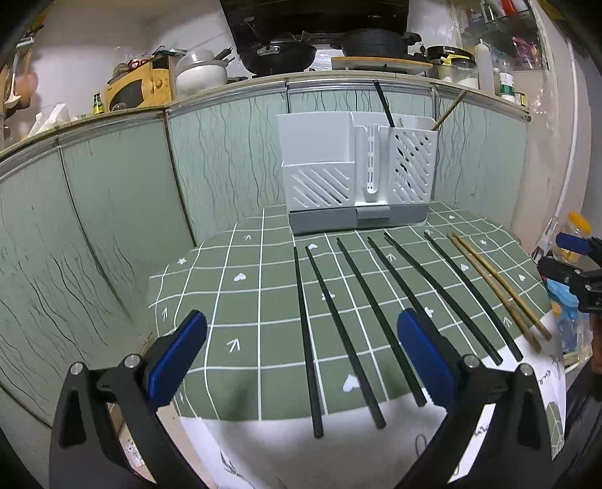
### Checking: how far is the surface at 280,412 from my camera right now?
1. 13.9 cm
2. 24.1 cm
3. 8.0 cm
1

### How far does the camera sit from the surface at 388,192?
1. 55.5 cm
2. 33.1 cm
2

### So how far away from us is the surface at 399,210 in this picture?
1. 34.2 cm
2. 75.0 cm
1

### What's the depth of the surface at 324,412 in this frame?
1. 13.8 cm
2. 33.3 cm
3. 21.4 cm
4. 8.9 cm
1

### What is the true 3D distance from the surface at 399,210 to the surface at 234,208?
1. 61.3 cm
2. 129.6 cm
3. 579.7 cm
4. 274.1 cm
1

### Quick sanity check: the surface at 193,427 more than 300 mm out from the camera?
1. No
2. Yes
1

